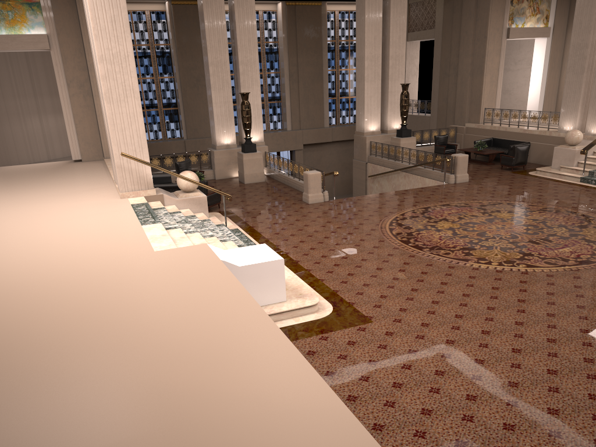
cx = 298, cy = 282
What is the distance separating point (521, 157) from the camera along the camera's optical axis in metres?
16.6

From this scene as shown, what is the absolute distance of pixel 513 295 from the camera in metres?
7.79

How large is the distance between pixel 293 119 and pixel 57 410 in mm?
23292

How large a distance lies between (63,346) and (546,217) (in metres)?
10.7

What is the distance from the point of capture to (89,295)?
5.95m

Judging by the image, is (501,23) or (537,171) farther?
(501,23)

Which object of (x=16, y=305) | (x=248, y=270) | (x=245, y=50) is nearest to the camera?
(x=16, y=305)

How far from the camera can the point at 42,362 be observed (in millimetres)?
4570

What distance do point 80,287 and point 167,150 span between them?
18342mm

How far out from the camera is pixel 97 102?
15.2 metres

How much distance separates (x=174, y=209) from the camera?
10916 millimetres

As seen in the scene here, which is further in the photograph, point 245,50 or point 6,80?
point 6,80

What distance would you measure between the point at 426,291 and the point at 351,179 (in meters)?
20.7

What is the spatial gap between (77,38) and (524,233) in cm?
1348

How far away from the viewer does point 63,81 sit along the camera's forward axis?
15.3m

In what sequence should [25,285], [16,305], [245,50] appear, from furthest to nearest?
[245,50], [25,285], [16,305]

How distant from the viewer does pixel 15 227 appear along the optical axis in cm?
898

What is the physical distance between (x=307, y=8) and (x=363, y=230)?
55.9ft

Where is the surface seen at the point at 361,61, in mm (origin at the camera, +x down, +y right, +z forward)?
(-8134, 2346, 18877)

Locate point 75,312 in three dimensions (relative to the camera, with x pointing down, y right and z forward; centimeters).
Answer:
(32, -240, 554)

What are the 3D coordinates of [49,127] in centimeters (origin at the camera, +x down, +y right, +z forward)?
(-663, -1064, 2197)

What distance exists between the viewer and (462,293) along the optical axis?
794 centimetres

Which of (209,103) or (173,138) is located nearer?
(209,103)
